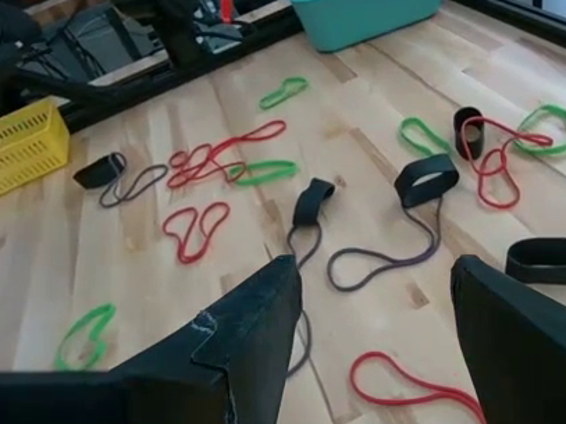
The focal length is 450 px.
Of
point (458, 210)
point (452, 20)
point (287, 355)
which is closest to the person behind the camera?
point (287, 355)

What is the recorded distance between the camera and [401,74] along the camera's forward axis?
1.618ft

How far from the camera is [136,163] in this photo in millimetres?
557

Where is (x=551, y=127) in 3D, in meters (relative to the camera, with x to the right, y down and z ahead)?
(0.227, -0.072, 0.355)

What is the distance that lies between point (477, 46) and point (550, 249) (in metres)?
0.305

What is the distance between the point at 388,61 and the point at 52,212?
0.423 meters

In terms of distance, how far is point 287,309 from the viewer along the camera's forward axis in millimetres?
91

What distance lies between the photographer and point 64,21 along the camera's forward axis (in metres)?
1.225

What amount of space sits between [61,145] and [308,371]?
484 millimetres

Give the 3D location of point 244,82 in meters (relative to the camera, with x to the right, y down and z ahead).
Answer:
(-0.050, -0.174, 0.615)

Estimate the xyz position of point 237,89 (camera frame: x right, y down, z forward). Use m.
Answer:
(-0.059, -0.162, 0.607)

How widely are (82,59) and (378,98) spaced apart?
1410 mm

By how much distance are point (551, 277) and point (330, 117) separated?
287 mm

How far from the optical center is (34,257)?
490 mm

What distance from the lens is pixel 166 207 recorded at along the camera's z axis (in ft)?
1.541

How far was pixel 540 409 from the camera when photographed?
6.6cm

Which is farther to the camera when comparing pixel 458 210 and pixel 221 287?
pixel 221 287

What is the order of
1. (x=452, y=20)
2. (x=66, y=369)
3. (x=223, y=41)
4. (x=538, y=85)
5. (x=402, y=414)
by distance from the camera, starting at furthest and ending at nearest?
(x=223, y=41)
(x=452, y=20)
(x=538, y=85)
(x=66, y=369)
(x=402, y=414)

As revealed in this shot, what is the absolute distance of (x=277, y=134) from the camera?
49.4cm

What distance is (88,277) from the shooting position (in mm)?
437

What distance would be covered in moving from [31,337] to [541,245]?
40.5 cm

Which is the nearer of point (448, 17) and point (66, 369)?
point (66, 369)

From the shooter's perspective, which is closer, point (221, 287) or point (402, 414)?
point (402, 414)
